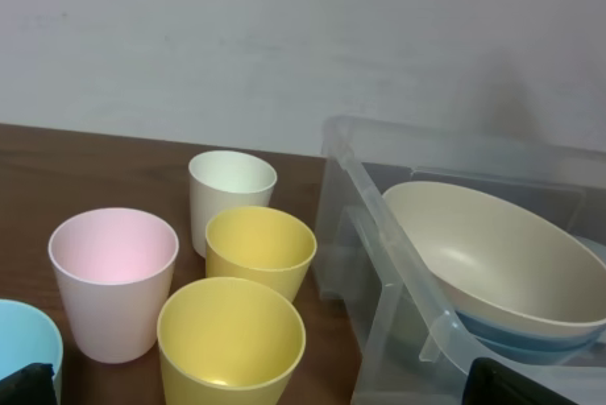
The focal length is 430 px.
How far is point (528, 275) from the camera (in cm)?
34.4
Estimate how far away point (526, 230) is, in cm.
35.0
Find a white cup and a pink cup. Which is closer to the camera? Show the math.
White cup: at (232, 177), depth ≈ 39.0 cm
Pink cup: at (112, 249), depth ≈ 29.5 cm
Comparison: 29.5 < 39.0
Answer: pink cup
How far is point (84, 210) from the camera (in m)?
0.43
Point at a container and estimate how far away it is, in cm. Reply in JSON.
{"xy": [598, 191], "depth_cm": 42.2}
